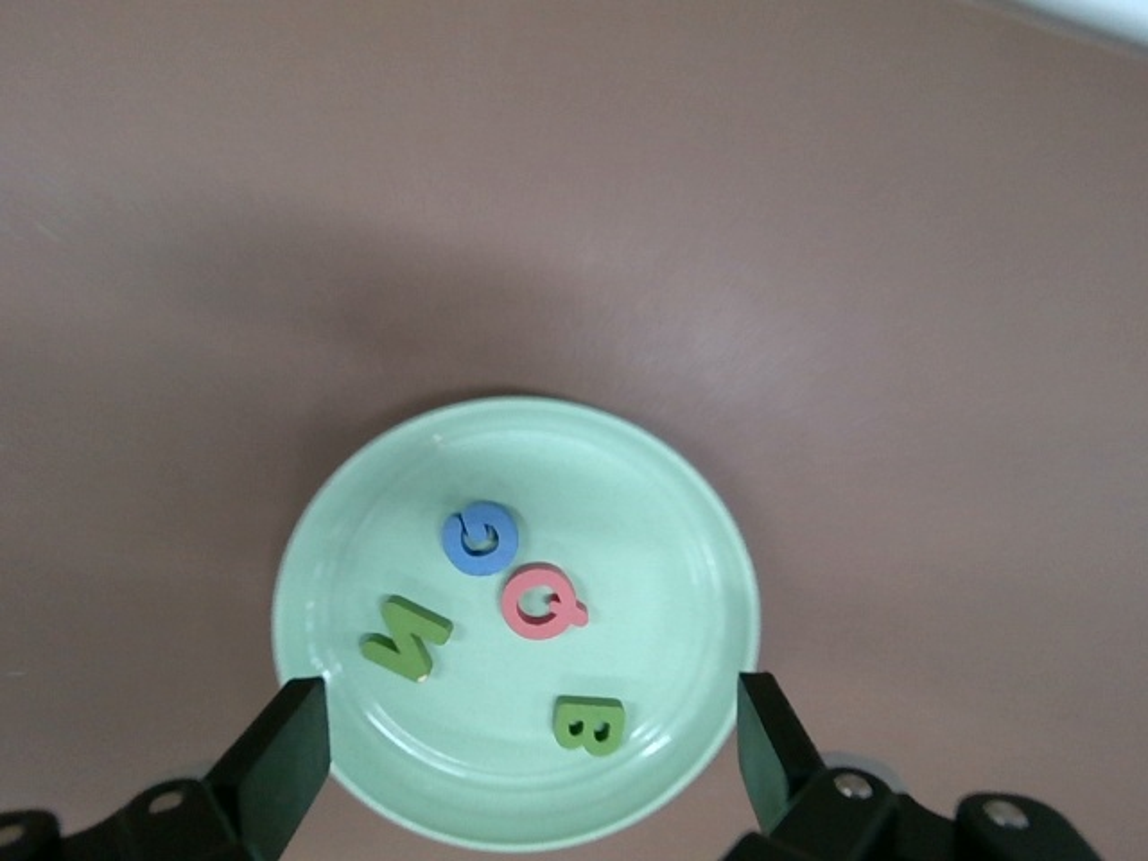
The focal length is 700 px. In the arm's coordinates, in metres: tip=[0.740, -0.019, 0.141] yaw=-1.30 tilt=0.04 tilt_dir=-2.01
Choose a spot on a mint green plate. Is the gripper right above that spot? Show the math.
Mint green plate: at (452, 754)
Where the gripper would land: (539, 527)
Offset right in the picture ≈ -0.041 m
Offset up in the picture ≈ -0.103 m
Picture right, in the arm's axes = (cos(yaw), sin(yaw)) = (cos(-1.30), sin(-1.30)) = (0.267, -0.964)
Picture up, in the arm's axes = (-sin(yaw), cos(yaw)) = (0.964, 0.267)
Move = offset right · picture right + offset up · picture up = -0.041 · (0.267, -0.964) + (-0.103) · (0.964, 0.267) = (-0.110, 0.012) m
Target = tip + move = (0.740, -0.019) + (-0.110, 0.012) = (0.630, -0.007) m
Distance to move = √((-0.110)² + 0.012²) = 0.111 m
Lined up (within 0.02 m)? 0.111 ≥ 0.02, so no
